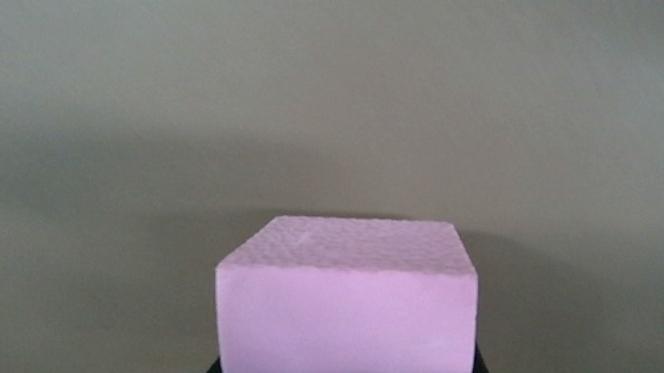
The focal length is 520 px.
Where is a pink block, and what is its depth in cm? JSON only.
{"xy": [348, 315], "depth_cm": 11.2}
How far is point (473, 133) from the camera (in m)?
0.197
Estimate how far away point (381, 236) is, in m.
0.148
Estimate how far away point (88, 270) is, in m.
0.206
